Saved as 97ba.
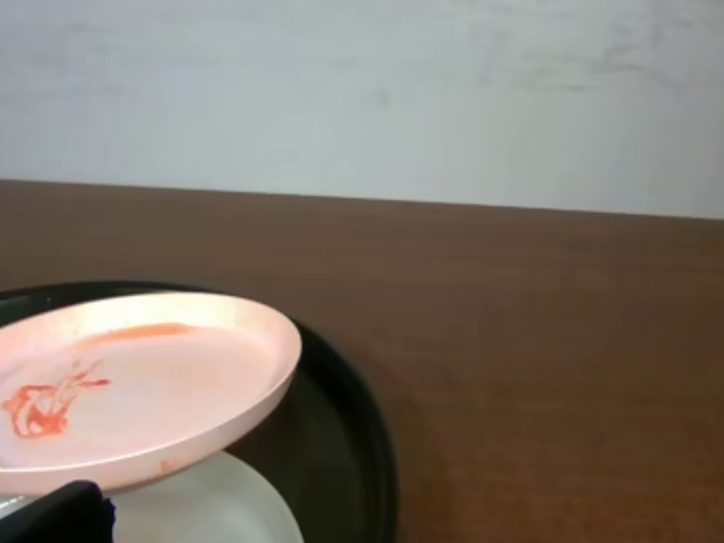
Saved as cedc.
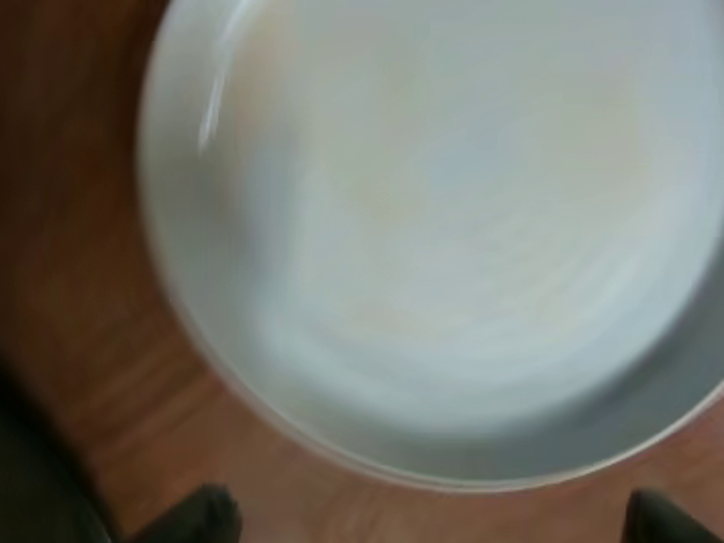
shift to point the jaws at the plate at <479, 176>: right 17 millimeters; up 13 millimeters
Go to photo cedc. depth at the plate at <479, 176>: 207 millimeters
